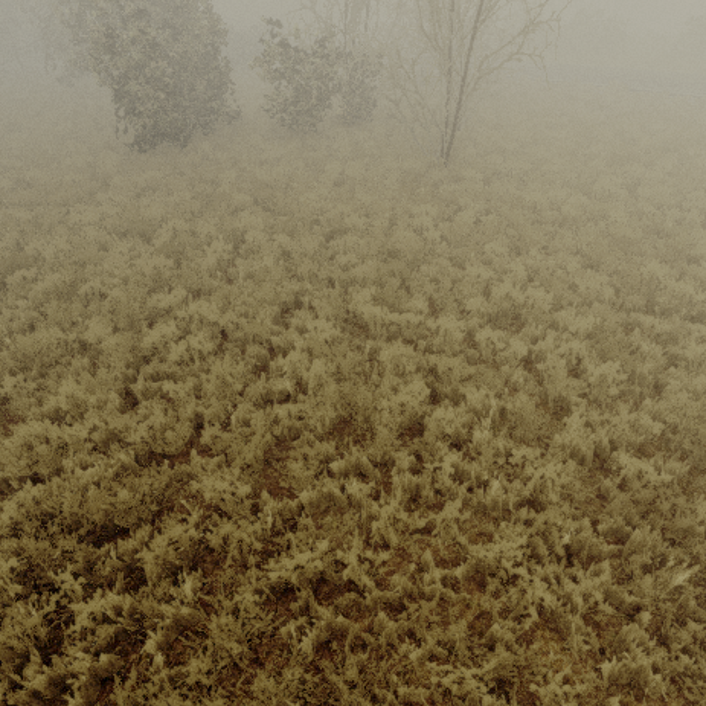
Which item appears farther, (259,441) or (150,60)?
(150,60)

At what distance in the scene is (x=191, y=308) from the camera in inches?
327

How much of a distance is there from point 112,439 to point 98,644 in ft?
9.38

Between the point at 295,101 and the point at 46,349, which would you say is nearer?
the point at 46,349

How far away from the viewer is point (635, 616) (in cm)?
435

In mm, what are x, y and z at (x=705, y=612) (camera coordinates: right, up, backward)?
(3069, -2253, -4089)

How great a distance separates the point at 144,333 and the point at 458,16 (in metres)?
12.0

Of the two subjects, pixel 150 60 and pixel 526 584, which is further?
pixel 150 60

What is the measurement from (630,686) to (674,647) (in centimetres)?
50

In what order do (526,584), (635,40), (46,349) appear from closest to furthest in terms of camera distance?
(526,584), (46,349), (635,40)

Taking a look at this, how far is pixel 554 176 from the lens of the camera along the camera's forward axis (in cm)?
1378

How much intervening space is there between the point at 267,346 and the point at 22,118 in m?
23.7

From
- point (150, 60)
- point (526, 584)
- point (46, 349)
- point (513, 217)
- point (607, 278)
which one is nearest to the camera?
point (526, 584)

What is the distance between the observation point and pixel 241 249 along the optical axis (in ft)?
36.9

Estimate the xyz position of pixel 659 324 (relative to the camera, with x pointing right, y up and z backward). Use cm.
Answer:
(484, 46, -742)

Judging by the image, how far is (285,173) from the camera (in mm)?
15180

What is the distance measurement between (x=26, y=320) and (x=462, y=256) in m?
8.30

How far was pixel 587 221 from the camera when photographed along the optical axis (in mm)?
11571

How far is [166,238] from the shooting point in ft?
37.3

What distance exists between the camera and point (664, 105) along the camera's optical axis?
66.3 feet

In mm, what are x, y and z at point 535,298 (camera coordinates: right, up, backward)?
(3112, 935, -8086)

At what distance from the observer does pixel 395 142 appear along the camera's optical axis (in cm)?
1799

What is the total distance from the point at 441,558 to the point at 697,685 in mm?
2284
